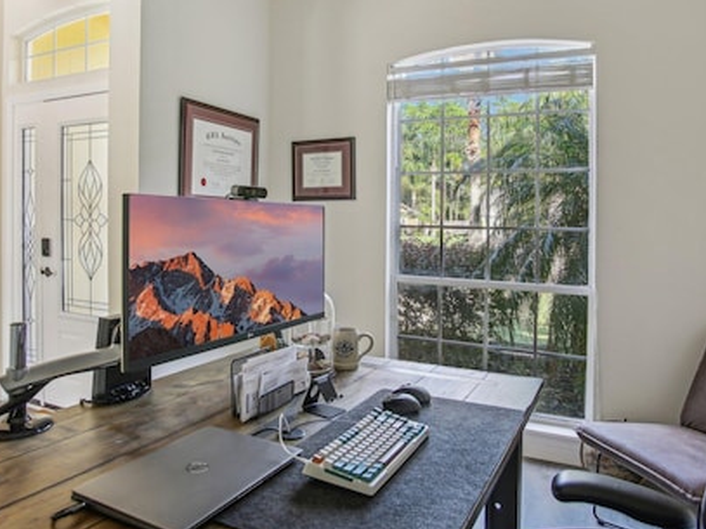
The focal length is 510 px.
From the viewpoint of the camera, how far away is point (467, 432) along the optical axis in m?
1.35

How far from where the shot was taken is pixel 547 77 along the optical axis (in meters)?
2.58

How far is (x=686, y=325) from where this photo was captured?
2.45 metres

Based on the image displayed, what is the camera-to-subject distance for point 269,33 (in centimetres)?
322

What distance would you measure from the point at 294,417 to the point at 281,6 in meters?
2.75

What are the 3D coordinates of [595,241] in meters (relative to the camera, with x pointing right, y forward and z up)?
(1.20, 2.57, 0.12)

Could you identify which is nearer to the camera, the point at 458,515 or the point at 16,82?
the point at 458,515

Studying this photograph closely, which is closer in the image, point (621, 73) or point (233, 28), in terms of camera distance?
point (621, 73)

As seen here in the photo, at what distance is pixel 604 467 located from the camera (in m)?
2.55

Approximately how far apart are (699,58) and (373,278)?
1.93 metres

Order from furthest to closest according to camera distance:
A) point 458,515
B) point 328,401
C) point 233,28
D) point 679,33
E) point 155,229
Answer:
point 233,28 > point 679,33 > point 328,401 > point 155,229 > point 458,515

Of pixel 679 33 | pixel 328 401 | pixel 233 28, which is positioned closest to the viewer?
pixel 328 401

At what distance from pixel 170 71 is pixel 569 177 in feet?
6.91

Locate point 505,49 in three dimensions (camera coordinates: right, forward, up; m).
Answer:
(0.82, 2.70, 1.17)

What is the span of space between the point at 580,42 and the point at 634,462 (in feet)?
6.31

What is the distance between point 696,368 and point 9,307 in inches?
160

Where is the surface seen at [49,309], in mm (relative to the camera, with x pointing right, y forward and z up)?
(-1964, 3244, -284)

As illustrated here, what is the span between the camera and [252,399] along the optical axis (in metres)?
1.39

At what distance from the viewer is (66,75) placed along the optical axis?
302 cm

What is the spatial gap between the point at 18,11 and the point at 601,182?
12.3 ft

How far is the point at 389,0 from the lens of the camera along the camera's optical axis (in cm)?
287

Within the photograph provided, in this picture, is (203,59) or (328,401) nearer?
(328,401)

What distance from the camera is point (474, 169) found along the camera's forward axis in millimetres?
2841
